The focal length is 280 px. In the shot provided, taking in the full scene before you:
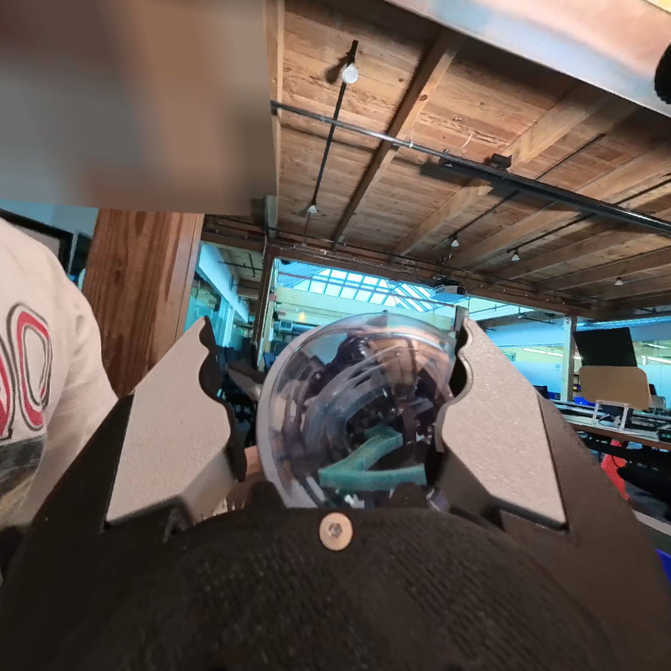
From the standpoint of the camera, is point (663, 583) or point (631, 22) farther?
point (631, 22)

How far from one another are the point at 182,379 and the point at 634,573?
4.32 inches

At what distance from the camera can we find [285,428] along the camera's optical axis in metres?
0.16

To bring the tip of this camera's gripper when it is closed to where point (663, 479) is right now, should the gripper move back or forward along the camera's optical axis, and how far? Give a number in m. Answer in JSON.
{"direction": "forward", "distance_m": 1.632}

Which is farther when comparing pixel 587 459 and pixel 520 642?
pixel 587 459

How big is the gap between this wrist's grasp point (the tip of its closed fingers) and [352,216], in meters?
4.50

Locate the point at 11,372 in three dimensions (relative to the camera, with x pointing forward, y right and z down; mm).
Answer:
(237, -273, 31)

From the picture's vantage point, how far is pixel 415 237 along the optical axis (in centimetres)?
492.4

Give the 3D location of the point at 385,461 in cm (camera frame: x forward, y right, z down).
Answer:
(14.8, 2.6, 6.7)

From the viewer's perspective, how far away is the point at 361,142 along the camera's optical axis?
3.23 m

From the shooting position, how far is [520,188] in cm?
296.7

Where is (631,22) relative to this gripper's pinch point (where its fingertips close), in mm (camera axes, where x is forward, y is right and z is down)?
(1285, 1512, -1583)

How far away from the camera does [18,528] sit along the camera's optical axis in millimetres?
265

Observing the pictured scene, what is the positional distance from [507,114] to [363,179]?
1.72m

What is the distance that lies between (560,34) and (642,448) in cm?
225.5

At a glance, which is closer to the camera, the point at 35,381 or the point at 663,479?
the point at 35,381

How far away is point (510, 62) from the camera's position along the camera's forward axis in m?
2.21

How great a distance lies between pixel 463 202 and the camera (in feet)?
12.06

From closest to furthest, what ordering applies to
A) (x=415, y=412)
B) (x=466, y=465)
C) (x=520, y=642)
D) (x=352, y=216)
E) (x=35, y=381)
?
(x=520, y=642), (x=466, y=465), (x=415, y=412), (x=35, y=381), (x=352, y=216)

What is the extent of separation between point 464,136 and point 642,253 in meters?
4.31

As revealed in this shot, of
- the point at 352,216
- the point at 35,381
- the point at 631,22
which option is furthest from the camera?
the point at 352,216

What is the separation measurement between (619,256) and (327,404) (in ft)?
22.96

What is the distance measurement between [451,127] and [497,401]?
12.068 feet

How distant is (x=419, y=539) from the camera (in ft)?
0.16

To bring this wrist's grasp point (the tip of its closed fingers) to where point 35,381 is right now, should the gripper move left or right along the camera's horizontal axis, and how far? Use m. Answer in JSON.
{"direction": "left", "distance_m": 0.277}

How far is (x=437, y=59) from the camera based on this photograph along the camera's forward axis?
2.08m

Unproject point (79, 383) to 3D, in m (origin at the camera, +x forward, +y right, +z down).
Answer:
(0.321, -0.292, 0.054)
